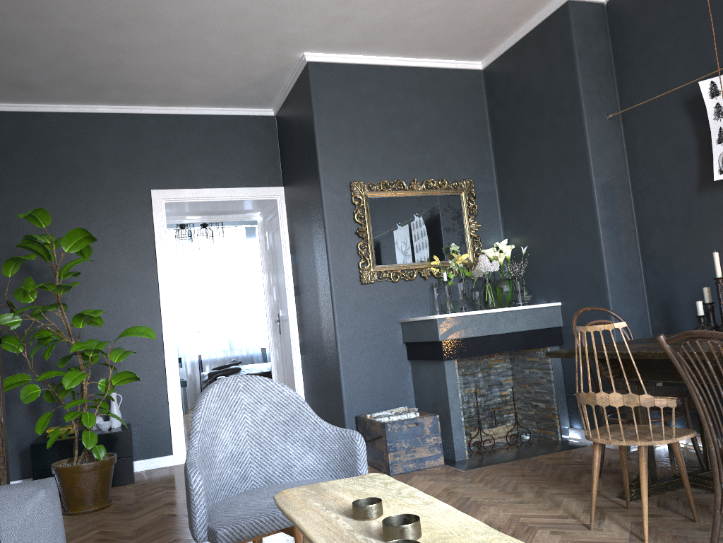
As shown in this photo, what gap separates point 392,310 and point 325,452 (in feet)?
7.98

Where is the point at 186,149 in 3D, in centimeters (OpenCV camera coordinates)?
(-151, -114, 542)

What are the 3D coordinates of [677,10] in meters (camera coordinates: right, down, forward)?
(1.88, -1.60, 3.72)

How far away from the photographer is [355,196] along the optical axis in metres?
4.64

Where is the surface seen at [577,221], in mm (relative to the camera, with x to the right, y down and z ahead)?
(1459, -404, 4234)

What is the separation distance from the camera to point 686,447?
3834 millimetres

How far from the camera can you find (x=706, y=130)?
359 centimetres

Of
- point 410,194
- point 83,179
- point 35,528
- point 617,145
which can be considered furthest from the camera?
point 83,179

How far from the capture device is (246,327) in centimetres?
996

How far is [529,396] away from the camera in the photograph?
15.4ft

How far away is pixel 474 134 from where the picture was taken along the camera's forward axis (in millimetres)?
5084

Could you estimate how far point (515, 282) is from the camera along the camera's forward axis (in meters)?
4.60

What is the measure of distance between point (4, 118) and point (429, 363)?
12.6 ft

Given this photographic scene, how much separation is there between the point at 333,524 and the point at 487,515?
1906 millimetres

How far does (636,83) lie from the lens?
405 centimetres

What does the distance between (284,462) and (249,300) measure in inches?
308

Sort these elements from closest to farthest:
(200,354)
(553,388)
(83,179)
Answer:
1. (553,388)
2. (83,179)
3. (200,354)

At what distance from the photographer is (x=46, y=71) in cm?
448

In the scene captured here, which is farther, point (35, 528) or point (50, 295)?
point (50, 295)

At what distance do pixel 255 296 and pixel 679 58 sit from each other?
786cm

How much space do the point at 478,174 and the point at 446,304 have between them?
1162 mm

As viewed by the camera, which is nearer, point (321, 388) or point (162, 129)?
point (321, 388)

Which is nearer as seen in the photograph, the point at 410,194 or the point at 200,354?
the point at 410,194
